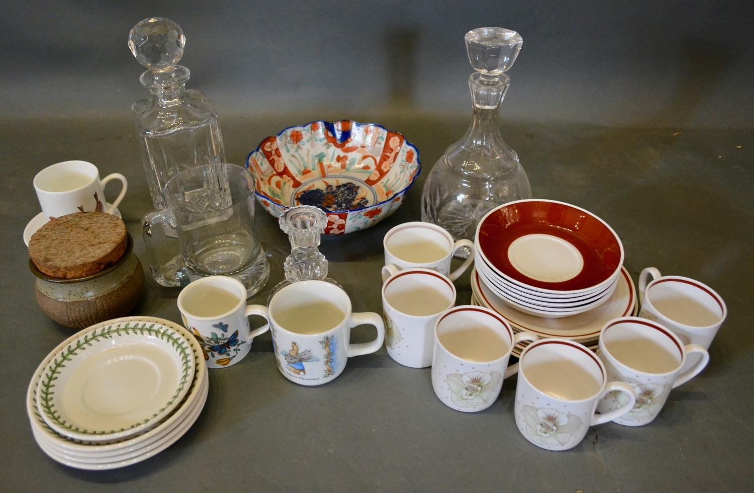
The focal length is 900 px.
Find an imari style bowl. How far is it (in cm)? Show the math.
Location: (336, 171)
Edges: (247, 167), (418, 173)
Apparent size = sqrt((418 - 247)^2 + (173 - 167)^2) = 171 px
True size: about 20.9 cm
Distance = focal length * true size / apparent size = 900 * 20.9 / 171 = 110.0 cm
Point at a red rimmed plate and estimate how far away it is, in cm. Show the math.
Location: (568, 324)
Edges: (482, 304), (633, 312)
Apparent size = sqrt((633 - 482)^2 + (312 - 304)^2) = 151 px
True size: about 14.3 cm
Distance = focal length * true size / apparent size = 900 * 14.3 / 151 = 85.2 cm
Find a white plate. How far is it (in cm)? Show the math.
Location: (133, 440)
Edges: (32, 428), (206, 369)
Apparent size = sqrt((206 - 32)^2 + (428 - 369)^2) = 184 px
True size: about 15.4 cm
Distance = focal length * true size / apparent size = 900 * 15.4 / 184 = 75.3 cm
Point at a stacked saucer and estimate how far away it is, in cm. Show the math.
Location: (117, 393)
Edges: (34, 431), (201, 354)
Apparent size = sqrt((201 - 34)^2 + (431 - 354)^2) = 184 px
True size: about 16.4 cm
Distance = focal length * true size / apparent size = 900 * 16.4 / 184 = 80.2 cm
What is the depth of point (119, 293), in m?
0.86
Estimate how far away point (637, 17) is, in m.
1.24
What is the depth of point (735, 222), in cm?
105.8
